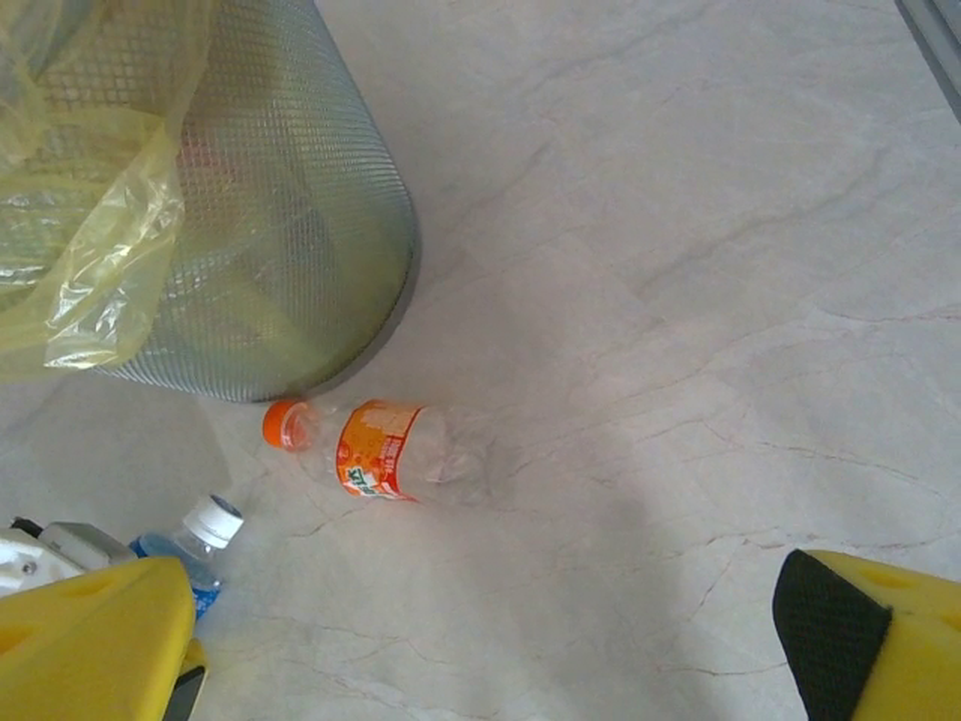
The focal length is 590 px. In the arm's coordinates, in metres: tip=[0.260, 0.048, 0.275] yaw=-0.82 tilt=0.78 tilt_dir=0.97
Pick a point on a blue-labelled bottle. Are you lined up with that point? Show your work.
Blue-labelled bottle: pixel (204, 532)
Spot straight below the gripper: (577, 554)
Error right in the image ≈ -0.225 m
Error up in the image ≈ 0.013 m
Image right, in the arm's axes = (cos(yaw), sin(yaw)) = (cos(-0.82), sin(-0.82)) = (0.682, -0.731)
Image up, in the arm's axes = (-sin(yaw), cos(yaw)) = (0.731, 0.682)
Move = error right × image right + error up × image up = -0.225 × (0.682, -0.731) + 0.013 × (0.731, 0.682) = (-0.144, 0.173) m
New position = tip + move = (0.260, 0.048) + (-0.144, 0.173) = (0.116, 0.221) m
Length of the move = √((-0.144)² + 0.173²) = 0.225 m
Lined up (within 0.02 m)? 0.225 ≥ 0.02, so no
